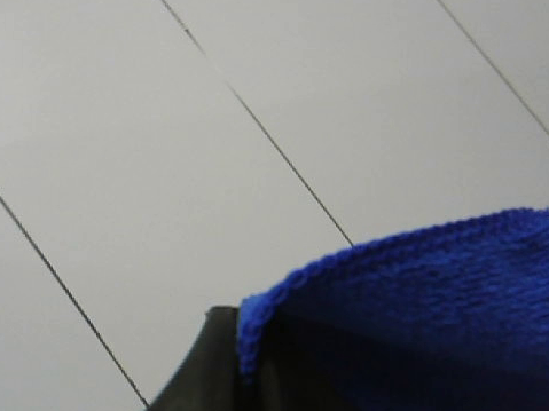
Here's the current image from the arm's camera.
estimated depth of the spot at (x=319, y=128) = 0.97 m
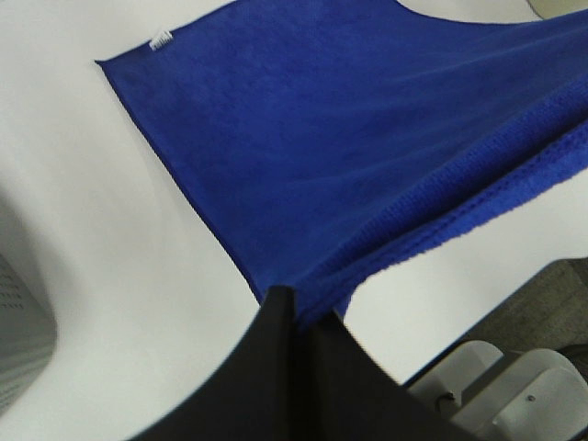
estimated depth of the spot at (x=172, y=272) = 0.44 m
